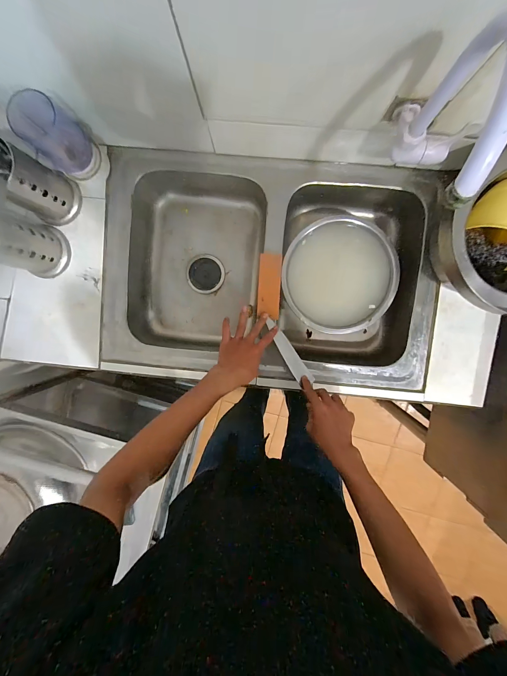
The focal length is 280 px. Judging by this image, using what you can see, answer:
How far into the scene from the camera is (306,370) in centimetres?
63.1

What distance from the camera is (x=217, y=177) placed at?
0.72 m

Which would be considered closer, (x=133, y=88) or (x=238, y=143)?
(x=133, y=88)

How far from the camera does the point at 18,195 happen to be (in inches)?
19.25

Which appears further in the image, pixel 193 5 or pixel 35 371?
pixel 35 371

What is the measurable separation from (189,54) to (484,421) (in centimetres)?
102.8

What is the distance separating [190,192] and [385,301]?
0.57 meters

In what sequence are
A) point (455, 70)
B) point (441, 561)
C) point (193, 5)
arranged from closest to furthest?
1. point (455, 70)
2. point (193, 5)
3. point (441, 561)

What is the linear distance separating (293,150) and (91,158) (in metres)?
0.42

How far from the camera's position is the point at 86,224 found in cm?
63.6

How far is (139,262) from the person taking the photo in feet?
2.29

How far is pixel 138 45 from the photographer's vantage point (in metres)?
0.45

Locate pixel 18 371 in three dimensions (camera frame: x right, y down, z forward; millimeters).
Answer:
(-631, 90, 744)

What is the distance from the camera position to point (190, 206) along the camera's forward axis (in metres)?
0.74

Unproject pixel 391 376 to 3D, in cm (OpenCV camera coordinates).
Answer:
(32.8, 9.2, 65.7)

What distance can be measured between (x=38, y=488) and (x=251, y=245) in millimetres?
737

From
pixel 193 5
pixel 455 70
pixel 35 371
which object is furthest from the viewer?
pixel 35 371

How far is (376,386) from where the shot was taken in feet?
2.17

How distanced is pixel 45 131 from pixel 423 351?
0.88 meters

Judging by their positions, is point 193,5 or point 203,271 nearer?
point 193,5

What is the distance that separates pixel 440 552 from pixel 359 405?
84.7 cm

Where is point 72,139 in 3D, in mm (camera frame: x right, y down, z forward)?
(-339, -371, 518)

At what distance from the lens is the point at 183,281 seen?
0.77m
